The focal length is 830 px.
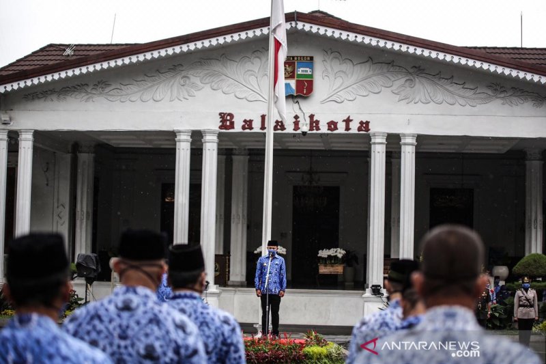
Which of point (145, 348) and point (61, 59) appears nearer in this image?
point (145, 348)

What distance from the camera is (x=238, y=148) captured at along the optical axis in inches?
974

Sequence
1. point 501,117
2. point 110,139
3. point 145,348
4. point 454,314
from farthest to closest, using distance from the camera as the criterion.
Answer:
point 110,139 → point 501,117 → point 145,348 → point 454,314

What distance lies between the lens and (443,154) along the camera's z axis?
89.2 ft

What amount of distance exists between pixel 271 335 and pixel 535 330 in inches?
269

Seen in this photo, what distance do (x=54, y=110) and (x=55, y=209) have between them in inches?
212

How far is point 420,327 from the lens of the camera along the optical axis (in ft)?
11.0

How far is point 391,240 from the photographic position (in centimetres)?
2477

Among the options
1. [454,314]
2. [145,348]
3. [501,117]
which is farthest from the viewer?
[501,117]

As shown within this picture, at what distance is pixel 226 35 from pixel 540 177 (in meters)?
10.5

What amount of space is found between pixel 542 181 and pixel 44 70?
1569 cm

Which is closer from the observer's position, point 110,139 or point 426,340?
point 426,340

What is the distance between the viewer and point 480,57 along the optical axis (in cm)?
1869

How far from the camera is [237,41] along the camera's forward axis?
19453 mm

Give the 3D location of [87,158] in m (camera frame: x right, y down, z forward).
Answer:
(-5.65, -0.73, 25.19)

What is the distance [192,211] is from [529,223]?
36.1ft

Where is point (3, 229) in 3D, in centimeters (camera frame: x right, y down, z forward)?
(-669, 119, 2061)

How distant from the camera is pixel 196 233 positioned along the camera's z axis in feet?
91.9

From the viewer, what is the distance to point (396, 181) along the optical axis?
969 inches

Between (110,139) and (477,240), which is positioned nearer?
(477,240)

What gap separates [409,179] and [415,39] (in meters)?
3.28

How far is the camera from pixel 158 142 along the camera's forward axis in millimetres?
24078

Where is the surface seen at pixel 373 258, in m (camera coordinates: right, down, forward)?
(2.38, 1.81, 19.61)
